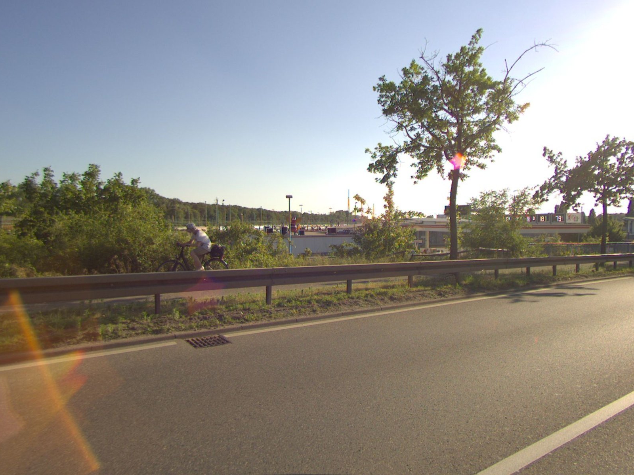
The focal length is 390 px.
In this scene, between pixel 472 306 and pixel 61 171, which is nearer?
pixel 472 306

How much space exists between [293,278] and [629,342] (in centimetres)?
516

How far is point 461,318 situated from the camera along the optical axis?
6843 millimetres

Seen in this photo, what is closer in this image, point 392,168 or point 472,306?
point 472,306

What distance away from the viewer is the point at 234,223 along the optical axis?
1185 centimetres

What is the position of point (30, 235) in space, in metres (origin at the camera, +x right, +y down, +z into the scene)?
(-7.24, -0.06, 9.71)

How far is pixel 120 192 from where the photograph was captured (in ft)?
40.2

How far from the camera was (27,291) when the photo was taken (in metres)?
4.67

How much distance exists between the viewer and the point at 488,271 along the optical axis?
530 inches

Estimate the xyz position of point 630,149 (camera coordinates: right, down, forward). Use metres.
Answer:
(14.27, -3.85, 18.09)

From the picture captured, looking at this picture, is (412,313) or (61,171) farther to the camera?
(61,171)

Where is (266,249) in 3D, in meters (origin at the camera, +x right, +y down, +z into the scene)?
(-1.84, 0.44, 14.27)

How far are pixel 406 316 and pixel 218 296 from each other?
147 inches

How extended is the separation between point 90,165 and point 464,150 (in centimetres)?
1184

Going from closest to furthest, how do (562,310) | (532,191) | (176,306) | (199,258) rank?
1. (176,306)
2. (562,310)
3. (199,258)
4. (532,191)

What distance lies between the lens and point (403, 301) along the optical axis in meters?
8.19

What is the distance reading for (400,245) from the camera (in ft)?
54.2

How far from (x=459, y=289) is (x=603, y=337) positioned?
382cm

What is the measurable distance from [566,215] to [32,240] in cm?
4488

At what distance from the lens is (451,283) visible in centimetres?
1006

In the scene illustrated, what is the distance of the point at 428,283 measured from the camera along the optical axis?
10.5 m

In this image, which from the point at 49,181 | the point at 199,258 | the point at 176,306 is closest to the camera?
the point at 176,306

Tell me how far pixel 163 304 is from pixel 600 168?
20666mm
